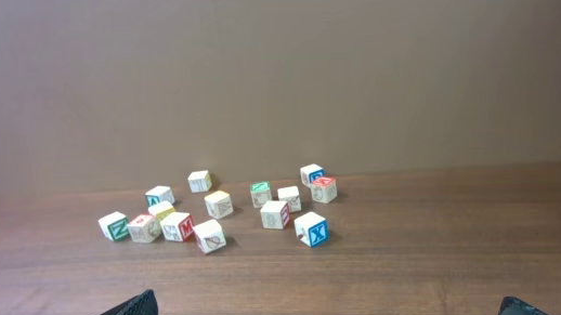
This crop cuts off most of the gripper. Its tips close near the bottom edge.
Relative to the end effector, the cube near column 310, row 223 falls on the left.
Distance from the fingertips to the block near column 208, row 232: 0.394 meters.
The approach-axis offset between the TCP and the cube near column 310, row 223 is 0.315 meters.
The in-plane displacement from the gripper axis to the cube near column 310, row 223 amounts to 0.024 meters to the left and 0.160 meters down.
